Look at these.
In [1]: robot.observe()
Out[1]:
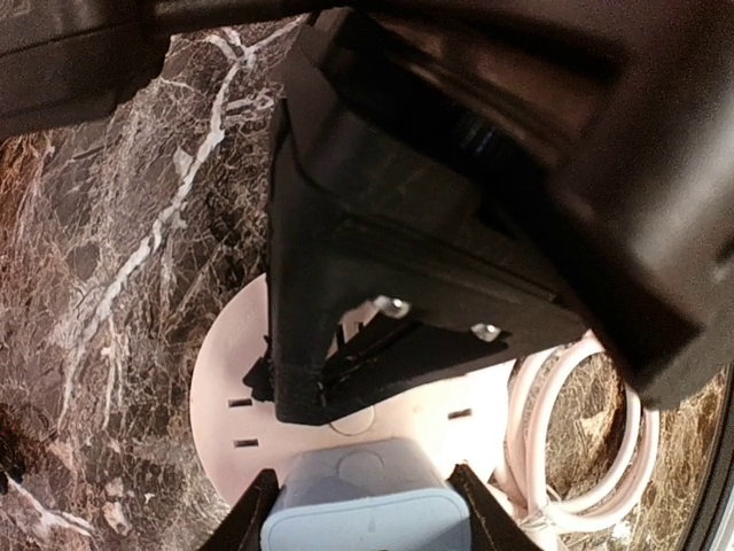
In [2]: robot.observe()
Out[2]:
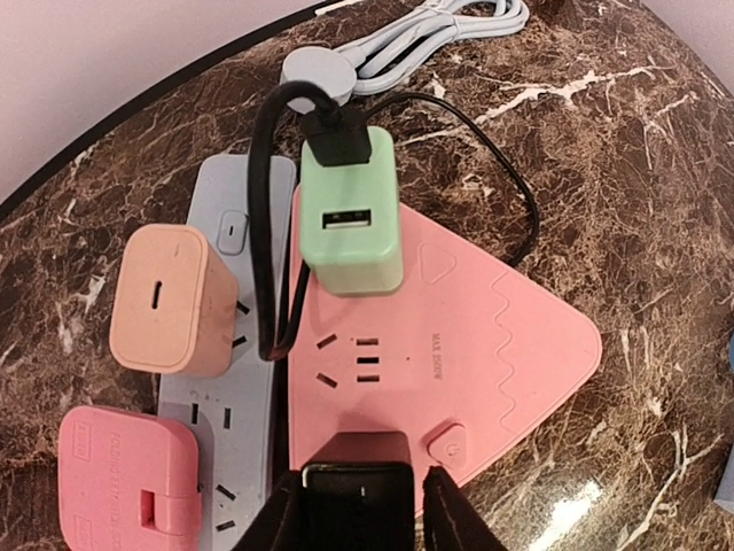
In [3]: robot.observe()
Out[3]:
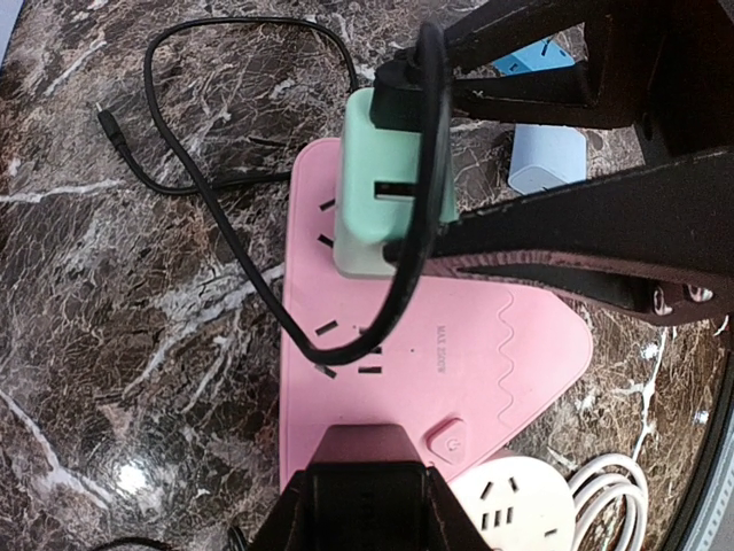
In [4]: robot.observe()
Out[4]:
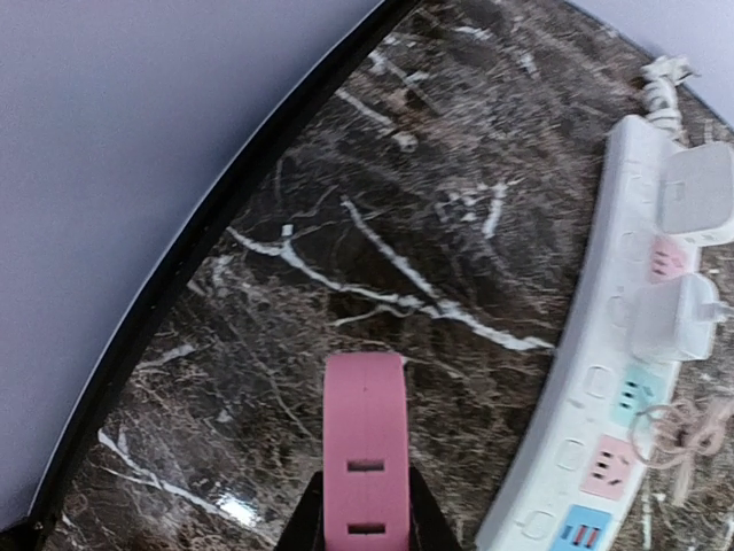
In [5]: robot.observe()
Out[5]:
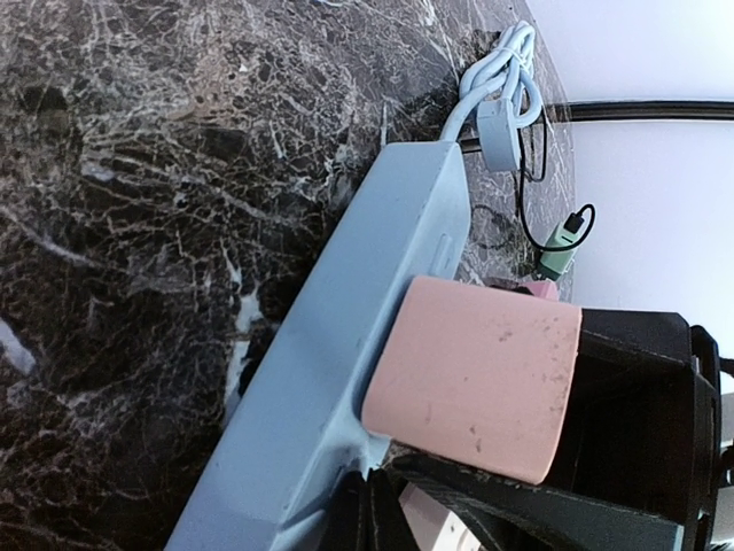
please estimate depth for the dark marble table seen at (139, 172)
7.5 cm
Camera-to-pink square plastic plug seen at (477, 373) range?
7.8 cm
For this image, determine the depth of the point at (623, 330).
9.5 cm
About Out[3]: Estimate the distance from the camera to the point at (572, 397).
18.8 cm
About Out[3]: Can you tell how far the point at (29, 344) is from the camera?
12.2 cm
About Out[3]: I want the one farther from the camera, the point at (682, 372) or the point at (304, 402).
the point at (682, 372)
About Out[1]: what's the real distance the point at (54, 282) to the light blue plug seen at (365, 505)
15.4 cm
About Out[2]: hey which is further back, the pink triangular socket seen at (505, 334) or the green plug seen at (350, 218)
the pink triangular socket
